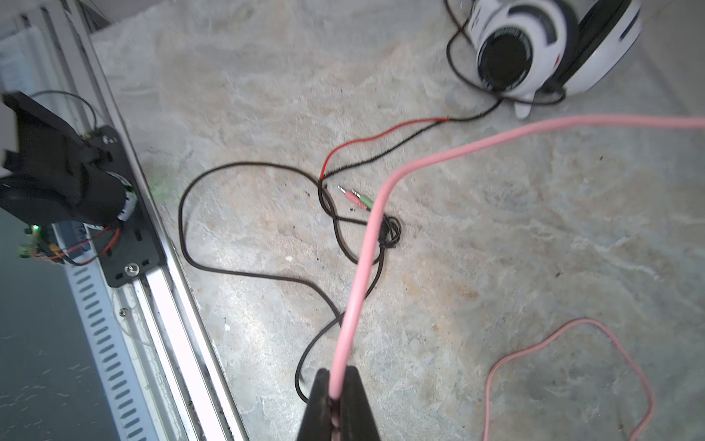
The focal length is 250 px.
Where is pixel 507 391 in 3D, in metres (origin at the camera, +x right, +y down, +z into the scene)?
(0.188, 0.195, 0.306)

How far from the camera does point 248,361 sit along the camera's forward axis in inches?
11.54

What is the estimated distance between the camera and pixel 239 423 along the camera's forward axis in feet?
0.914

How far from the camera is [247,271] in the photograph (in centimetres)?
31.5

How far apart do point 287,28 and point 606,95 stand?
18.43 inches

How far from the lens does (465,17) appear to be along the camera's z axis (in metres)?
0.410

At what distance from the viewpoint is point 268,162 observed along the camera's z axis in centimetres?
34.6

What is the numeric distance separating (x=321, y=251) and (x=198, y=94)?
276mm

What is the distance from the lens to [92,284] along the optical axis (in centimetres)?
29.4

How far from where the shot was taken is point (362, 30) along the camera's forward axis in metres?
0.395

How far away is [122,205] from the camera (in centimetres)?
29.8

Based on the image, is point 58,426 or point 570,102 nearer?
point 58,426

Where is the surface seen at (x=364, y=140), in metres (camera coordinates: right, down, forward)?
(0.014, -0.102, 0.358)

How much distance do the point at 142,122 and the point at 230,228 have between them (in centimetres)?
19.4

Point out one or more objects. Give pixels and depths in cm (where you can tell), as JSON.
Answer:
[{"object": "white-and-black headphones", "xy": [536, 48], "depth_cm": 30.3}, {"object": "thin black cable", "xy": [241, 274]}, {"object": "pink cable", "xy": [361, 269]}]

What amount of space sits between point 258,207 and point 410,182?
0.208 meters

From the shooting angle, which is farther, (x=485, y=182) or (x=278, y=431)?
(x=485, y=182)

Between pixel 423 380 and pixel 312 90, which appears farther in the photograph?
pixel 312 90
